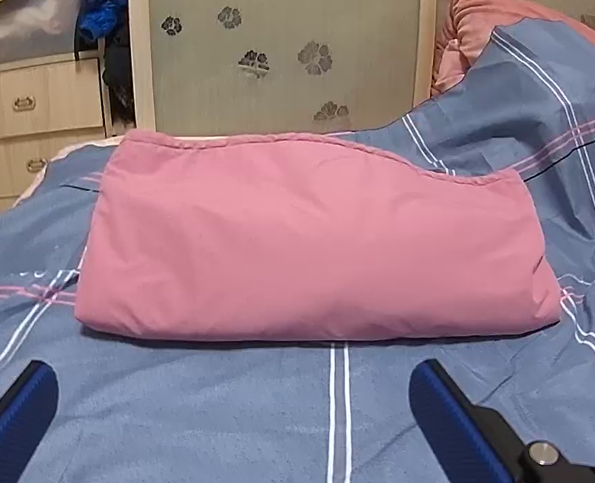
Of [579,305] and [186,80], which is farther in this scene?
[186,80]

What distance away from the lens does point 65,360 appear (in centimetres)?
33.7

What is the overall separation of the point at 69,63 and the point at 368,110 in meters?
0.84

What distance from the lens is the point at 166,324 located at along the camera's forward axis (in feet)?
1.21

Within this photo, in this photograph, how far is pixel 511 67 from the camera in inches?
29.99

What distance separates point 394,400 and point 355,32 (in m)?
0.99

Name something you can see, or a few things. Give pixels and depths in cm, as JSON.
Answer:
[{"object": "folded pink garment", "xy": [315, 251], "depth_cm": 39.8}, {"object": "blue bedspread", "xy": [204, 467], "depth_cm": 27.1}]

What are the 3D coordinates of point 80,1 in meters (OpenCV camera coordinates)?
(-0.528, -0.620, 0.863)

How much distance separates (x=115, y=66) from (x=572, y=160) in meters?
1.06

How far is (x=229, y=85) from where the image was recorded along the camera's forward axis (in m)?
1.04

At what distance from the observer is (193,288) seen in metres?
0.38

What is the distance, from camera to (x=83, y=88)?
3.255 ft

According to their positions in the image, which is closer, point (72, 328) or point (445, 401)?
point (445, 401)

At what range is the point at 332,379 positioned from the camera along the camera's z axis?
1.198ft

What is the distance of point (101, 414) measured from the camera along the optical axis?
29.6cm

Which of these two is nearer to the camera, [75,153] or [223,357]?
[223,357]

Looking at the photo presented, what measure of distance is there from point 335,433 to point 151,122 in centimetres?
93.9

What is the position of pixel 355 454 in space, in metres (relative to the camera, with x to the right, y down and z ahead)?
(0.048, 0.159, 0.294)
